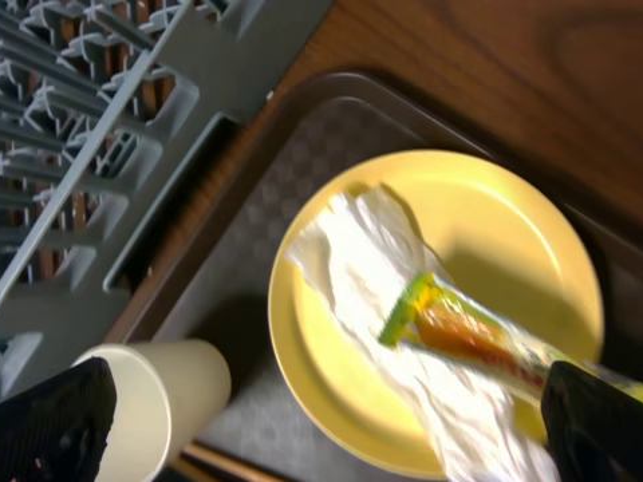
Tell me how far into the scene point (148, 178) sits, measured from the camera. Roughly is fine. Say it as you would aloud.
Answer: twenty-seven centimetres
Distance between point (618, 93) and point (520, 174) please
Roughly is fine. Say it as you would aloud.
Answer: seven centimetres
Depth of point (517, 384) from the viewer? Roughly is fine. Say it as you would aloud.
Answer: twenty-two centimetres
How far is point (36, 312) to point (235, 81)? Roughly is fine. Say it as you would aloud.
Answer: nineteen centimetres
